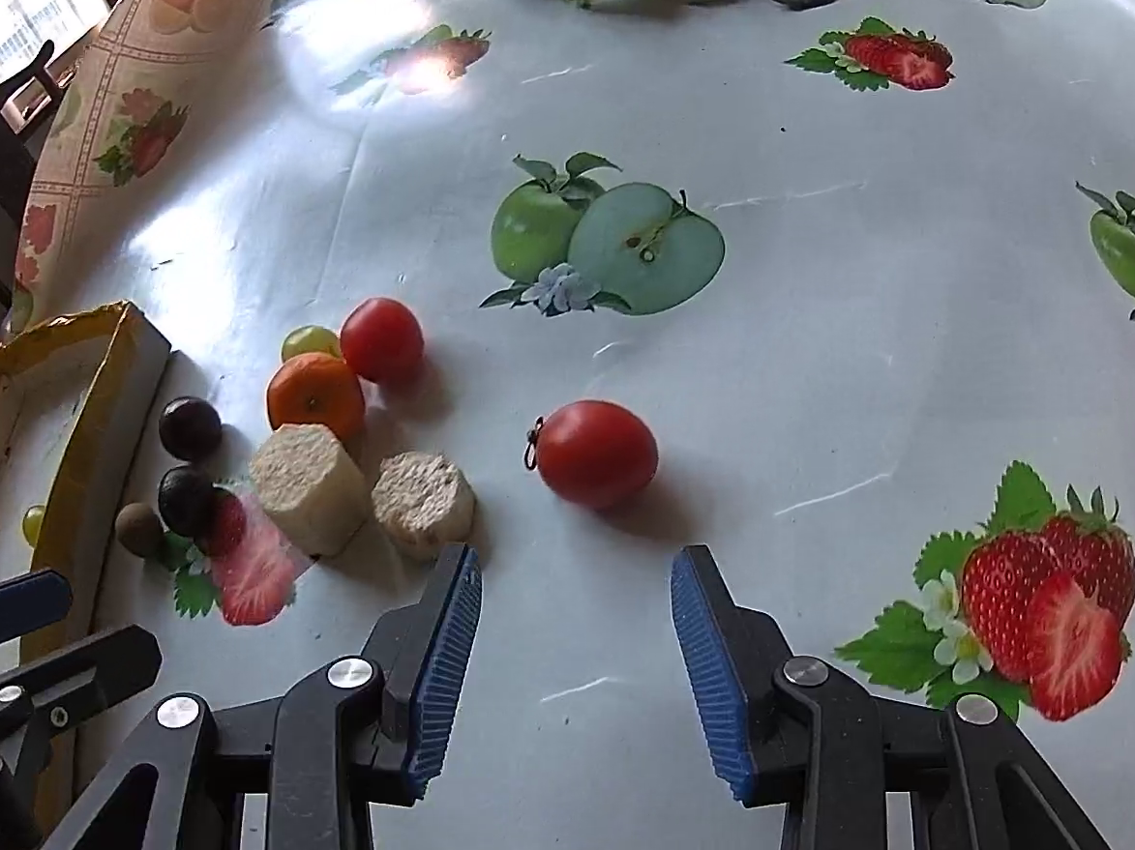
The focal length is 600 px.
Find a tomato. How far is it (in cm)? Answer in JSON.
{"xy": [597, 455], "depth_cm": 15.5}
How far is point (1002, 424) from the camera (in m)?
0.15
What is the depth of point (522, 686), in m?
0.15
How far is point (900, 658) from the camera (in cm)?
12.3
